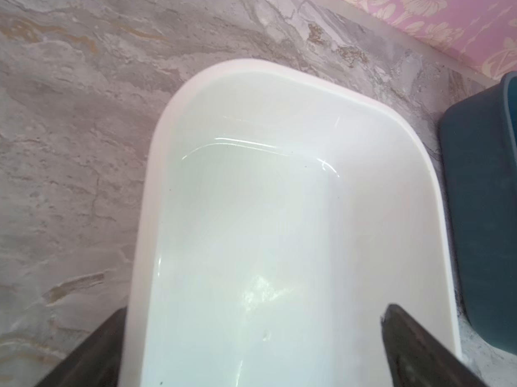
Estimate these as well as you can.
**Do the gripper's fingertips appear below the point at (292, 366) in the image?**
no

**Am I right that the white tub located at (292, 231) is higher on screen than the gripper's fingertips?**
yes

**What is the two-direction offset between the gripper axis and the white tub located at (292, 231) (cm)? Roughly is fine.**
right by 2 / down by 3

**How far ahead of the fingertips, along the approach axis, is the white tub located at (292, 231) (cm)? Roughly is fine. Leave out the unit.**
8

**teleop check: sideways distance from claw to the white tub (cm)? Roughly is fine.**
right by 2

